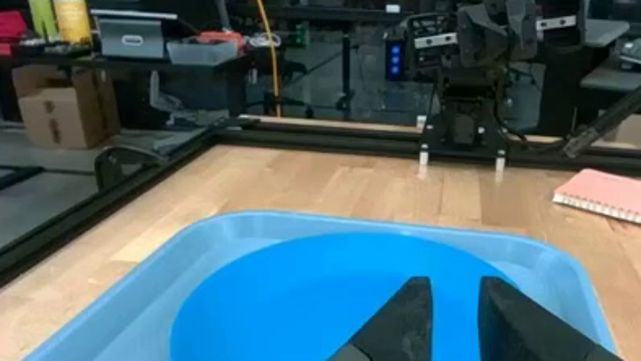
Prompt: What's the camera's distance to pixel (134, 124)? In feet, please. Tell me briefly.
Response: Somewhere near 11.3 ft.

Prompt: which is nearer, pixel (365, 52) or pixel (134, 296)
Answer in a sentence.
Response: Pixel (134, 296) is closer to the camera.

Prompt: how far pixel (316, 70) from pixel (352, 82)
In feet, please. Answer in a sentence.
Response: They're about 0.8 ft apart.

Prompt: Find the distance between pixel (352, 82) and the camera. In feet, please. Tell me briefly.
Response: 11.7 ft.

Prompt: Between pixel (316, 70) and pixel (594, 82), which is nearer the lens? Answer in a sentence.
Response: Pixel (594, 82) is nearer the lens.

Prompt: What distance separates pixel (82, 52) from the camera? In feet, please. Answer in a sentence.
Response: It's about 6.7 ft away.

